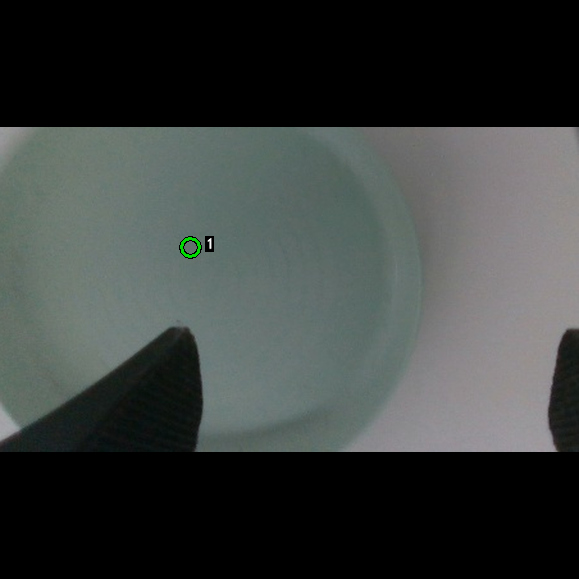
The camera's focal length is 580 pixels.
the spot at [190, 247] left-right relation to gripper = Left.
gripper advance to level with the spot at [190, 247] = 14 cm.
